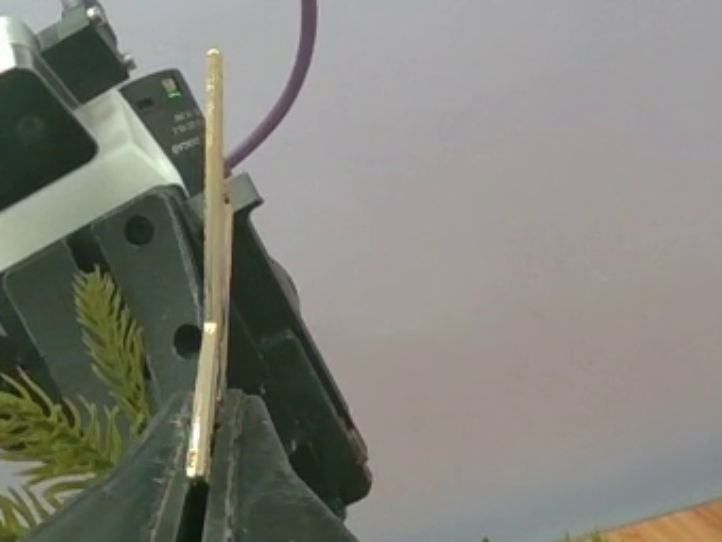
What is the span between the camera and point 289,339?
0.802 feet

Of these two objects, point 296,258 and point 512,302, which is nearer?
point 296,258

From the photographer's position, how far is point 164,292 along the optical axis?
0.221m

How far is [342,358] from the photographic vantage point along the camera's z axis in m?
0.850

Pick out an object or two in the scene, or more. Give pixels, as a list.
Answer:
- star (209,249)

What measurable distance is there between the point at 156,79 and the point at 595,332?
0.659 m

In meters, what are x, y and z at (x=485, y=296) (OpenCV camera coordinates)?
(0.112, 0.024, 0.868)

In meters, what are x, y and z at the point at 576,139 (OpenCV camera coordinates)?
(0.190, -0.118, 0.856)

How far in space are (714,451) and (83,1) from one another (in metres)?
0.867

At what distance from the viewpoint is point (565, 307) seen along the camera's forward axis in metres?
0.888

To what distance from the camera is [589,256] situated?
2.897 feet

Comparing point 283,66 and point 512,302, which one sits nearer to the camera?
point 283,66

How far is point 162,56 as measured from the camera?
29.88 inches

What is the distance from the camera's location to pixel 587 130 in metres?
0.857

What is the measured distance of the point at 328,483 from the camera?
0.796 feet

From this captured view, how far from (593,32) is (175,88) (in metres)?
0.594

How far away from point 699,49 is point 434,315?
1.091 ft

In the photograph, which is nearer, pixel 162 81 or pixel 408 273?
pixel 162 81
